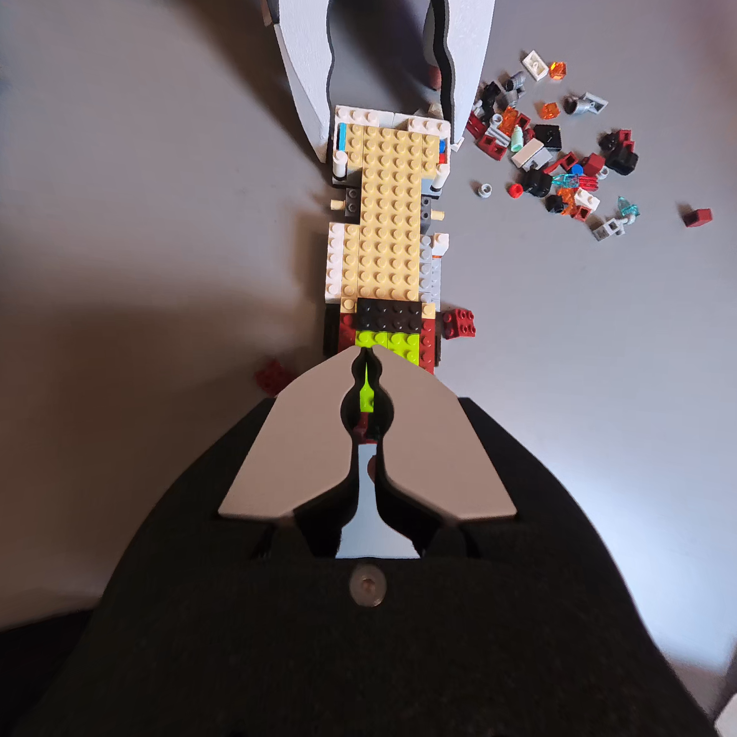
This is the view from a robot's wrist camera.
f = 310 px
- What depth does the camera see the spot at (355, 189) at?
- About 18.2 cm
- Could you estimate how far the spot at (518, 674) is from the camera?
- About 4.1 cm
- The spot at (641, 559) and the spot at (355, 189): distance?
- About 27.5 cm
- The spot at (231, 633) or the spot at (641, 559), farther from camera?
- The spot at (641, 559)
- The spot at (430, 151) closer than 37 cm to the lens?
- Yes
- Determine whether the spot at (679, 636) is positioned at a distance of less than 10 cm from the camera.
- No
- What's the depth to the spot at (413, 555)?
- About 16.8 cm
